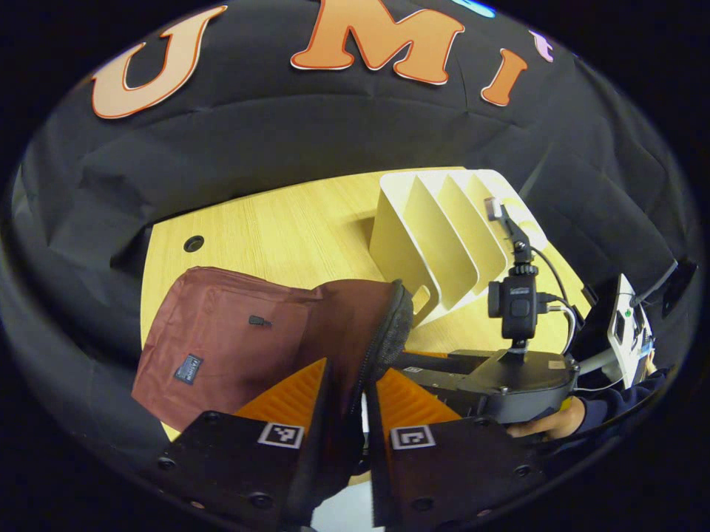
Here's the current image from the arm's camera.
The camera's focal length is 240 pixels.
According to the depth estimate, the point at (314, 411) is 76mm from the camera.
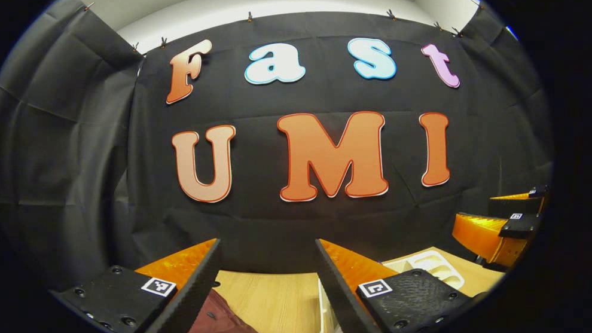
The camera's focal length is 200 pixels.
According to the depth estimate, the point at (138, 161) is 685mm from the camera.
